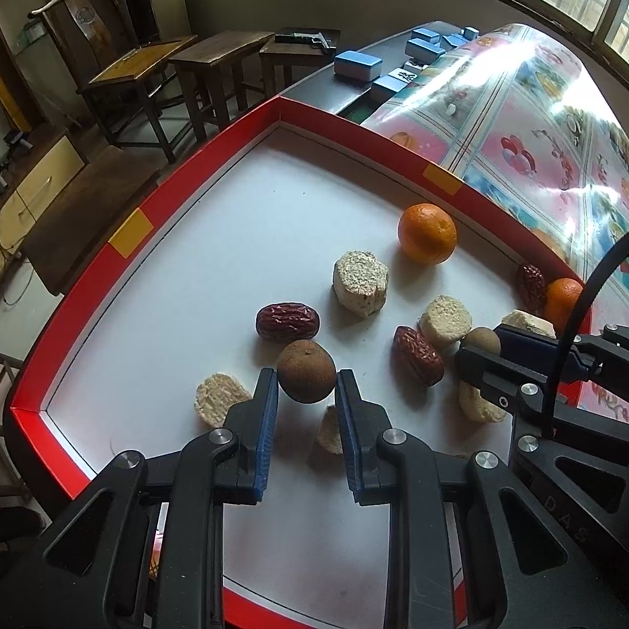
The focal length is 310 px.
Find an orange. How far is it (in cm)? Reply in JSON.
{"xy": [426, 229], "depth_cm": 14.2}
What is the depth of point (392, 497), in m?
0.066
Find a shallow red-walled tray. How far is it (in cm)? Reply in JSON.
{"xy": [248, 227], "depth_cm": 16.9}
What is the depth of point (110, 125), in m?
1.114
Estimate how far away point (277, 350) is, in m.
0.146
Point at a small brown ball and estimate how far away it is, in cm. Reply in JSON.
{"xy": [307, 371], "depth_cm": 11.4}
